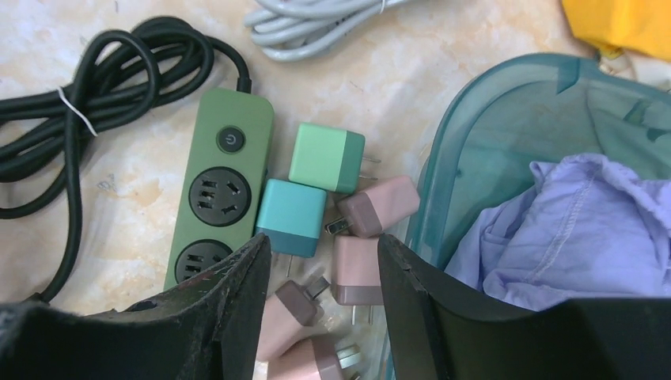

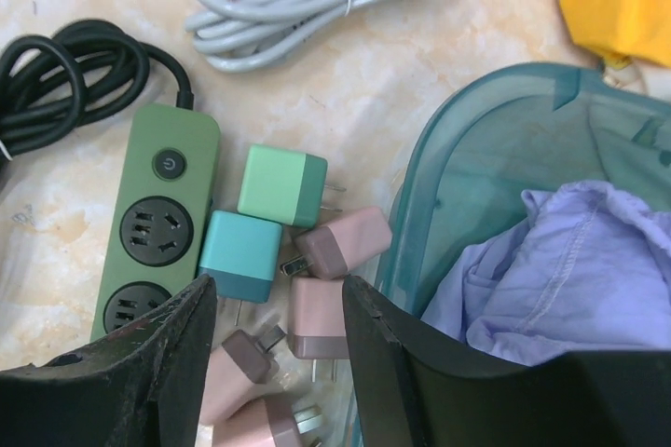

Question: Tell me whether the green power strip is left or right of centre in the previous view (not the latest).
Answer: left

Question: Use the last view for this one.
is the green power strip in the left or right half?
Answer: left

